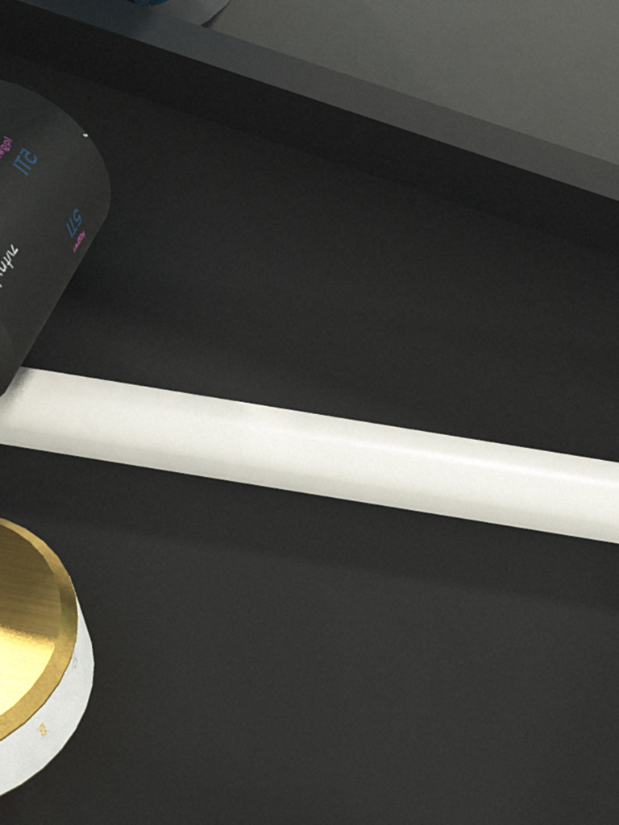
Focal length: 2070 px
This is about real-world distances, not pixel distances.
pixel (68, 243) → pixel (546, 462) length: 16.3 centimetres
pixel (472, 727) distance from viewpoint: 65.4 centimetres
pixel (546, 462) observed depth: 64.0 centimetres
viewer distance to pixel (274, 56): 60.3 centimetres
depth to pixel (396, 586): 65.8 centimetres
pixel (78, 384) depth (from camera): 64.3 centimetres
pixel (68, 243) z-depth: 59.0 centimetres
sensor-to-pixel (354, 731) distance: 65.4 centimetres
